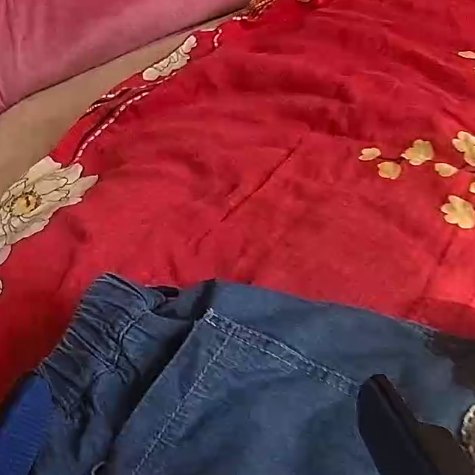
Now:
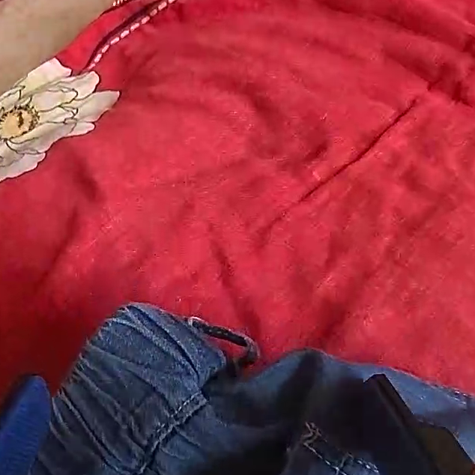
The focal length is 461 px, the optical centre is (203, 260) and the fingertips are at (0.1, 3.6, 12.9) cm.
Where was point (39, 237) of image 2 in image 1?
[48, 270]
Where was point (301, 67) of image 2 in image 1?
[221, 135]
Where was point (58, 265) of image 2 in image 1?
[64, 283]
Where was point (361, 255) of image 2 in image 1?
[263, 243]
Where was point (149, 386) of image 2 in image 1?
[116, 306]
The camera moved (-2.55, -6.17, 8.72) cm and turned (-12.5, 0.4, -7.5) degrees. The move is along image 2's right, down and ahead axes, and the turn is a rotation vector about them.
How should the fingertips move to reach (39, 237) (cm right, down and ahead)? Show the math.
Match in image 1: (48, 270)
Lens distortion: small
Without the rotation = (48, 270) rotated by (12.5, -0.4, 7.5) degrees = (47, 147)
Parallax in y = 147 - 237 = -90 px
Pixels from centre = 147 - 260 = -113 px
Depth = (focal length * move down - pixels from centre * move ahead) / parallax = (461 * (-6.17) - (-113) * 8.72) / (-90) = (-2844.37 - (-985.36)) / (-90) = -1859.01 / (-90) = 20.7 cm
Right of the camera ≈ -7.7 cm
Down from the camera ≈ -1.1 cm
Offset = (right, down, depth) - fingertips = (-7.7, -1.1, 20.7) - (0.1, 3.6, 12.9) = (-7.8, -4.7, 7.8) cm
Would the fingertips close on that exact spot? no
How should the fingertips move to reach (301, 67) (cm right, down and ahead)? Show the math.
Match in image 1: (221, 135)
Lens distortion: too large to triangulate
Depth ≈ 23.3 cm
Right of the camera ≈ 5.4 cm
Down from the camera ≈ -10.6 cm
Offset = (right, down, depth) - fingertips = (5.4, -10.6, 23.3) - (0.1, 3.6, 12.9) = (5.3, -14.2, 10.4) cm
Would the fingertips close on that exact spot? no
